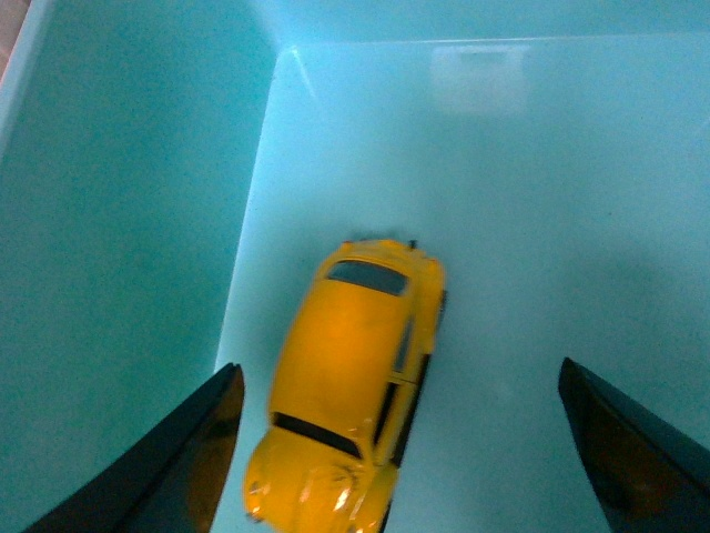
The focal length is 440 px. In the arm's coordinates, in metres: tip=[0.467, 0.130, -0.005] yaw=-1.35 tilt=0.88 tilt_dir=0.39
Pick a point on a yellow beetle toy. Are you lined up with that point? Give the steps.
Yellow beetle toy: at (350, 394)
Where the gripper would land if it went straight down: (402, 378)
Gap right in the picture ≈ -0.014 m
Gap up in the picture ≈ -0.005 m
Picture right, in the arm's axes = (cos(yaw), sin(yaw)) = (cos(-1.35), sin(-1.35)) = (0.219, -0.976)
Picture up, in the arm's axes = (-sin(yaw), cos(yaw)) = (0.976, 0.219)
Move = gap right × picture right + gap up × picture up = -0.014 × (0.219, -0.976) + (-0.005) × (0.976, 0.219) = (-0.008, 0.013) m
Goal = tip + move = (0.467, 0.130) + (-0.008, 0.013) = (0.459, 0.143) m
Distance to move = √((-0.008)² + 0.013²) = 0.015 m
Lined up (within 0.02 m)? 0.015 < 0.02, so yes
